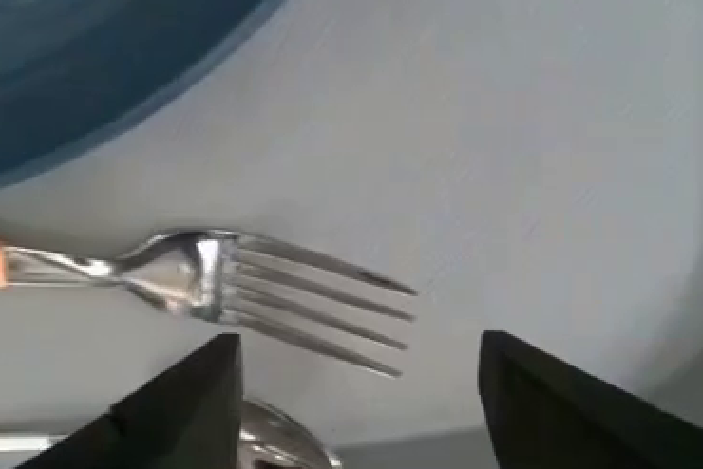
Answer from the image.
Prompt: What's the camera depth reading for the tray at [546, 137] (centimetres)? Leave out the unit.
Response: 13.3

Prompt: For alignment with the orange-handled fork at [73, 264], would you move the gripper left or right?
Response: left

Prompt: If the gripper were to line up with the tray at [546, 137], would it shift left or right?
Response: right

Prompt: How far must the jaws travel forward to reach the level of the orange-handled fork at [73, 264] (centimetres)? Leave out the unit.
Response: 4.1

Prompt: I'd like to know the vertical offset, gripper frame, from my fingers' line to the orange-handled fork at [73, 264]. (in centimetres)
Response: 0.1 up

